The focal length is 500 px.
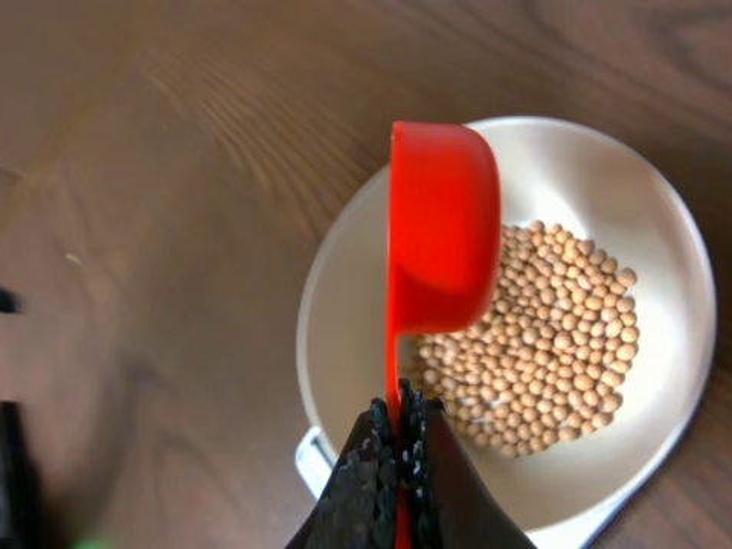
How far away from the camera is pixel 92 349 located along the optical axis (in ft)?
1.76

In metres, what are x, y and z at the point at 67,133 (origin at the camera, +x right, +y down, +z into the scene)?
(-0.464, -0.220, 0.785)

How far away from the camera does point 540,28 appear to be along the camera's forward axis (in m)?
0.34

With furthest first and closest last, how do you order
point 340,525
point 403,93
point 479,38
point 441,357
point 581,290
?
point 403,93 > point 479,38 > point 441,357 > point 581,290 > point 340,525

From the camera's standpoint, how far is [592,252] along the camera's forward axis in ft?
0.74

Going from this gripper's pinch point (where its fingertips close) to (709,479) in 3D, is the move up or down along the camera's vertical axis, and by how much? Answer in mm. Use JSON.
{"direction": "down", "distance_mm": 56}

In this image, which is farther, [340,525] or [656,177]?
[656,177]

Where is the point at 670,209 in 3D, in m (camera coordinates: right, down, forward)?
(0.103, -0.022, 0.162)

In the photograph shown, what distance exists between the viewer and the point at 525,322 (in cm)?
23.1

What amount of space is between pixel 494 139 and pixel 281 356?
0.774 feet

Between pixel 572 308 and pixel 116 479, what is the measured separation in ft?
1.37

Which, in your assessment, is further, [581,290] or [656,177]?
[581,290]

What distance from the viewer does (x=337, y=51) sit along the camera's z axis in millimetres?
469

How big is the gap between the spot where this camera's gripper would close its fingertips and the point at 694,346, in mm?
114

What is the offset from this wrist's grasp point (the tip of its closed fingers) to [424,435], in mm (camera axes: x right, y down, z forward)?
(5, -9, -16)

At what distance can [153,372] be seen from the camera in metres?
0.46

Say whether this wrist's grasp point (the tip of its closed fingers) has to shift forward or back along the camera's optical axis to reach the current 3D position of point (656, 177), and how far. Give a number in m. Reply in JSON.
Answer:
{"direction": "forward", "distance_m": 0.071}

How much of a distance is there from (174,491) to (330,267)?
0.27m

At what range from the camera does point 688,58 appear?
0.28 metres

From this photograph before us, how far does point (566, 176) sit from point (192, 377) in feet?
1.14

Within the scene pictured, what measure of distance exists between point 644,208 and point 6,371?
28.77 inches

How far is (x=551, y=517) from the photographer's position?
0.522 ft

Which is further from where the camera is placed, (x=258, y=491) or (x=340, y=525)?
(x=258, y=491)

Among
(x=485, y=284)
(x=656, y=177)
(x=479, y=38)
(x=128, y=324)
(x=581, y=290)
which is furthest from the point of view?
(x=128, y=324)

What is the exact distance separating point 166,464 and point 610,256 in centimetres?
37.3

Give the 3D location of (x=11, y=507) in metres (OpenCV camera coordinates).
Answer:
(-0.334, 0.220, 0.479)

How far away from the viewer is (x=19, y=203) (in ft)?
2.63
